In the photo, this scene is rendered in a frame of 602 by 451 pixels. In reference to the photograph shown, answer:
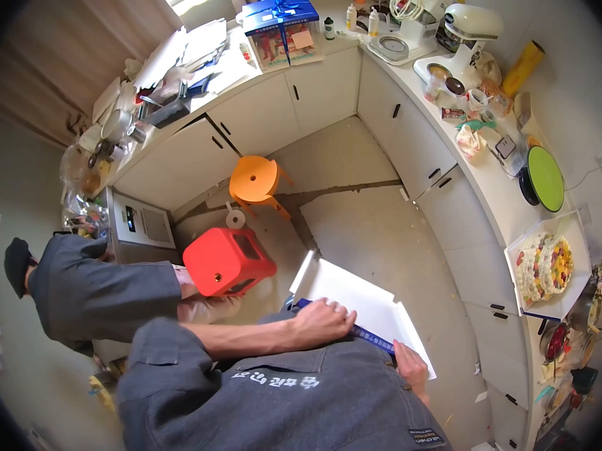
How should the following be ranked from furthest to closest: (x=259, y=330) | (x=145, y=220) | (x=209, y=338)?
1. (x=145, y=220)
2. (x=259, y=330)
3. (x=209, y=338)

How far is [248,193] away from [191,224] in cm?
80.2

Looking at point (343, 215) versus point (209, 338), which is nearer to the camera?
point (209, 338)

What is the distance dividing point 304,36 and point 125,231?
1322mm

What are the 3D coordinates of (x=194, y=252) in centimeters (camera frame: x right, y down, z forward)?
(-55.0, 14.1, 110.6)

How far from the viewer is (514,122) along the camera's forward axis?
2.181 ft

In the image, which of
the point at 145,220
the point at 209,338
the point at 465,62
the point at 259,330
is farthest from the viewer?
the point at 145,220

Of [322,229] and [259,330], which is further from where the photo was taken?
[322,229]

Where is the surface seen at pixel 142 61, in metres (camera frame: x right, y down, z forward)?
(-1.042, -1.053, 0.949)

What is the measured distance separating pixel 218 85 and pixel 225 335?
1.05 m

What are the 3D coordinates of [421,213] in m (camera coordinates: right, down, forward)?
(0.834, -0.078, 1.458)

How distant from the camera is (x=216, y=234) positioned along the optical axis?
1.07 metres

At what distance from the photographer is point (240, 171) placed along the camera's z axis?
3.938 ft

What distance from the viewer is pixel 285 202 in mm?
1609

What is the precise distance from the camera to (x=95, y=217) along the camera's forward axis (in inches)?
34.05

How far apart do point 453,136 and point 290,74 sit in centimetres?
83.1

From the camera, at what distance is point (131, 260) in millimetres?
1026

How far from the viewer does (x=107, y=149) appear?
88.0 cm

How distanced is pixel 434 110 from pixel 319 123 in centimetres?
90.8

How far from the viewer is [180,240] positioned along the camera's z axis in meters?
1.70

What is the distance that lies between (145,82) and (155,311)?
3.932 ft

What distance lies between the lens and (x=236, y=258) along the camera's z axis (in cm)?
109.5

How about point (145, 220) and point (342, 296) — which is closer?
point (342, 296)
